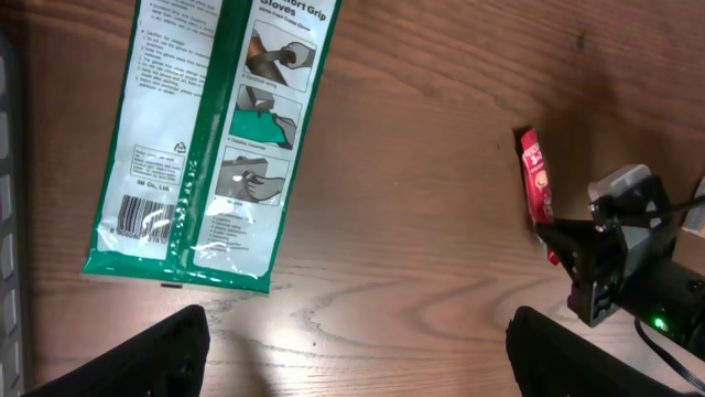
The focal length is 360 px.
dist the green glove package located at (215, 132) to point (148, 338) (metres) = 0.22
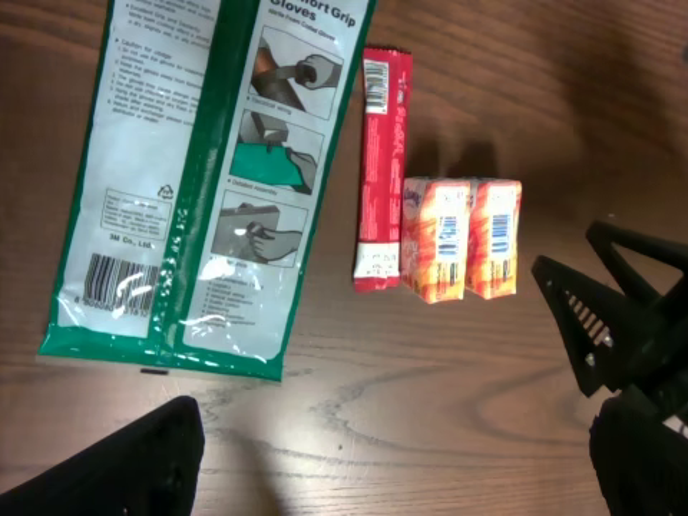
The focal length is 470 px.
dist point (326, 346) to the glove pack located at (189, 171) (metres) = 0.15
